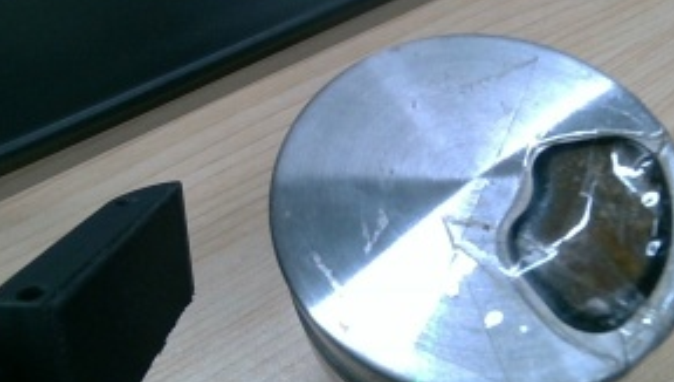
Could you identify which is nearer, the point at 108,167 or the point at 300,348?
the point at 300,348

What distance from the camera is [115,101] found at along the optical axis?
18.9 centimetres

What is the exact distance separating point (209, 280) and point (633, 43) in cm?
18.6

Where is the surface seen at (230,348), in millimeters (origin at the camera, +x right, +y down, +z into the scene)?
(-31, 46, 151)

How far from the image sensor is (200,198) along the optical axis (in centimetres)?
17.9

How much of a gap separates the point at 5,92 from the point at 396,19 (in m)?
0.16

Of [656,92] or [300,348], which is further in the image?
[656,92]

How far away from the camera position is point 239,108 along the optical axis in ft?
0.65

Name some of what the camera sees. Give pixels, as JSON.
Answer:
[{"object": "brushed metal lid", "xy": [452, 230]}]

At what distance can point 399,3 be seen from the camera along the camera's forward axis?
0.22 m

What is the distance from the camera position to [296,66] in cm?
20.7

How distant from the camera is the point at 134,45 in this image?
0.702 feet

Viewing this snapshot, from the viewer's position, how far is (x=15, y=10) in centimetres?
23.5

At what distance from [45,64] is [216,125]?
0.08 metres

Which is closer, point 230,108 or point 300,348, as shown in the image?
point 300,348

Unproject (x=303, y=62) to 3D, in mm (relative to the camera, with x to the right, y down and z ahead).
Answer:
(-14, -53, 208)

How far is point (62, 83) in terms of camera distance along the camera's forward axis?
0.21 metres

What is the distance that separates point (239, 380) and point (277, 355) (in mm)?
12
